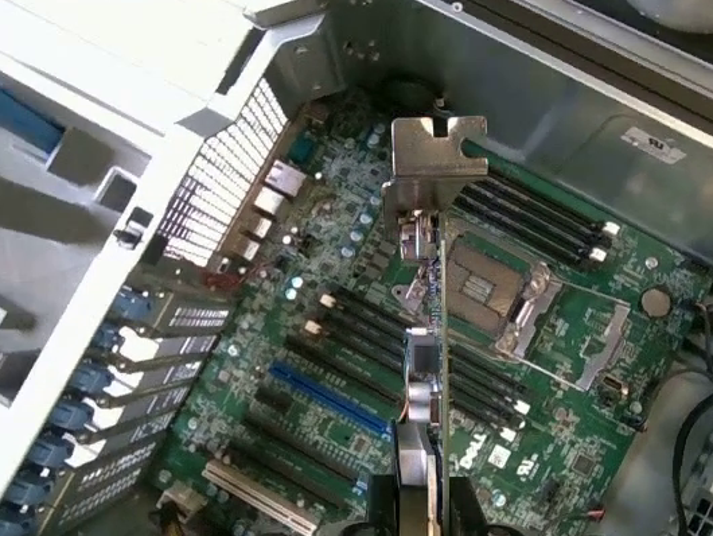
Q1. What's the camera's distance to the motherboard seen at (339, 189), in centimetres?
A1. 38.4cm.

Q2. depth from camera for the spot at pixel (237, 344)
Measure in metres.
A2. 0.379m.

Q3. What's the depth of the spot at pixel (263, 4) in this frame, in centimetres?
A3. 24.5cm.

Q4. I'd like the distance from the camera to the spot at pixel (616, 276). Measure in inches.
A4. 14.0in.

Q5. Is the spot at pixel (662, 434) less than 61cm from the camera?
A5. Yep.

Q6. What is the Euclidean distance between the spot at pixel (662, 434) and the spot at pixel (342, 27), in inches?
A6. 12.9in.

